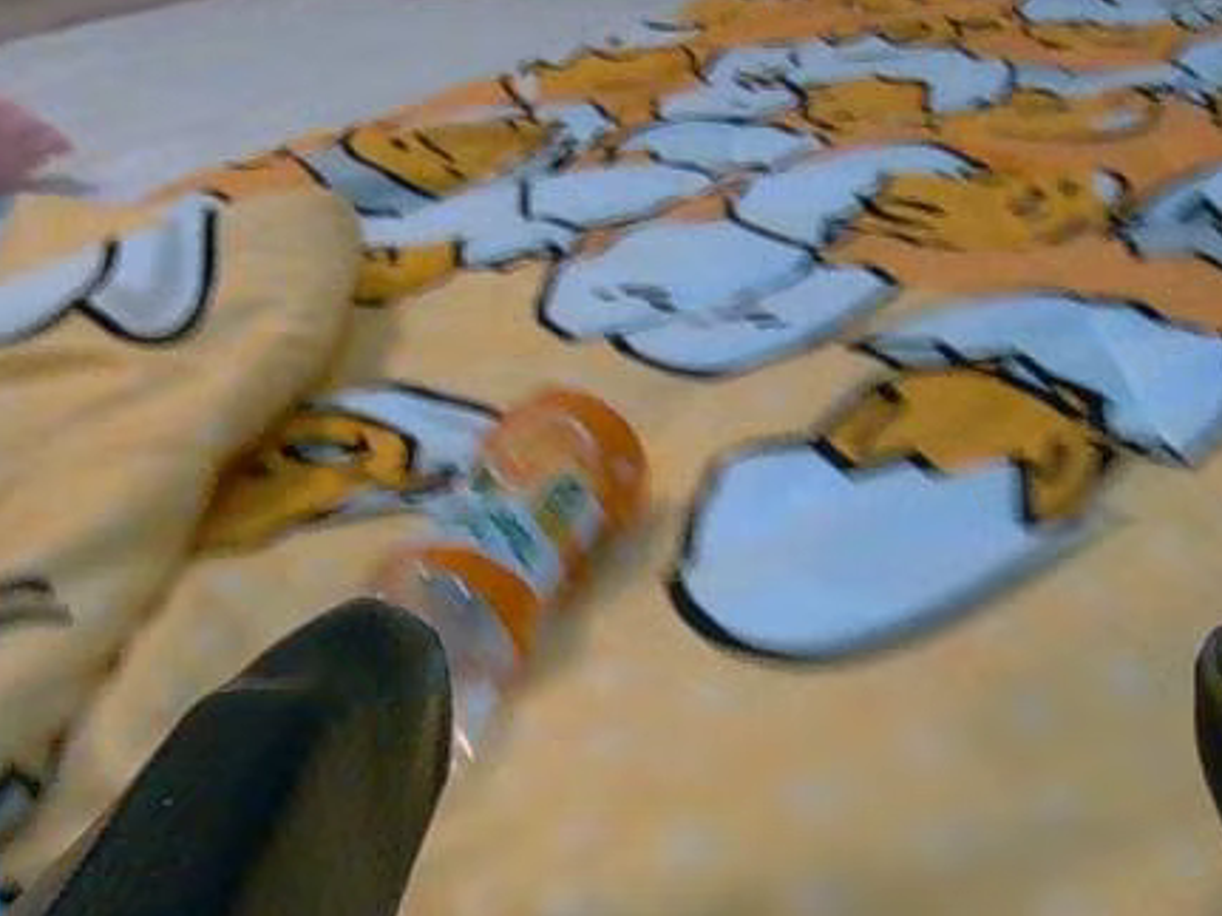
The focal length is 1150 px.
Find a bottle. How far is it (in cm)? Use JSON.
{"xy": [554, 486], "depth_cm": 35.3}
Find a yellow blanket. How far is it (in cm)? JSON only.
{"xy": [1058, 304], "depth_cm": 48.2}
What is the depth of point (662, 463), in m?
0.407
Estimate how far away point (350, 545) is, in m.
0.378
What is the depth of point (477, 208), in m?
0.660
